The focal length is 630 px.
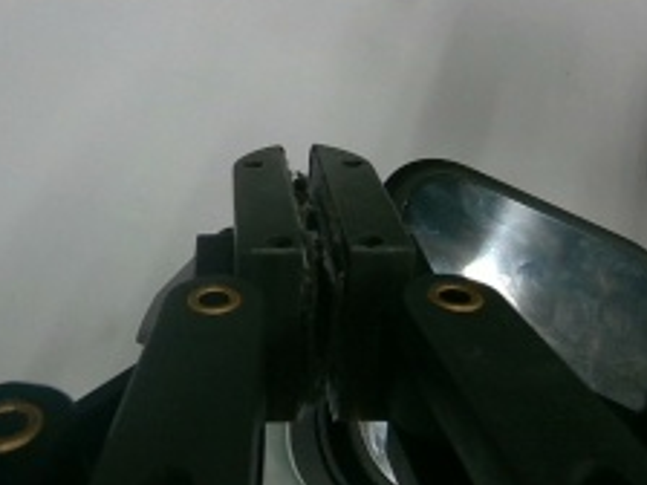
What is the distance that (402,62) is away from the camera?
269 mm

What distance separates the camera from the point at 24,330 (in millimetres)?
167

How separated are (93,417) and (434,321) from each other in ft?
0.13

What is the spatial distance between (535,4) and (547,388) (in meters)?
0.30

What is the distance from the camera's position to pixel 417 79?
26.8 cm

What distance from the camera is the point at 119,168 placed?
0.20 m

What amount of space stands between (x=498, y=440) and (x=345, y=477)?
0.05m

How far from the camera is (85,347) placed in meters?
0.17

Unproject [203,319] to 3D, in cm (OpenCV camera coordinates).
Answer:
(-1.4, 0.9, 7.2)

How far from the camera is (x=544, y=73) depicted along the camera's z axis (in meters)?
0.30

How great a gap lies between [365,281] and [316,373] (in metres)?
0.02

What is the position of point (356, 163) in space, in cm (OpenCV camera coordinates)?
(0.6, -1.4, 11.1)

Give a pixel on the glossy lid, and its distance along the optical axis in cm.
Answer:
(553,278), 13.1 cm

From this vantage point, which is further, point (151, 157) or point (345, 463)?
point (151, 157)

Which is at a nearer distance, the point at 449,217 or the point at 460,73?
the point at 449,217

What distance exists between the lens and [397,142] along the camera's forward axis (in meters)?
0.25

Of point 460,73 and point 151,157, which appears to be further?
point 460,73

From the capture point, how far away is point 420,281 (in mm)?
81
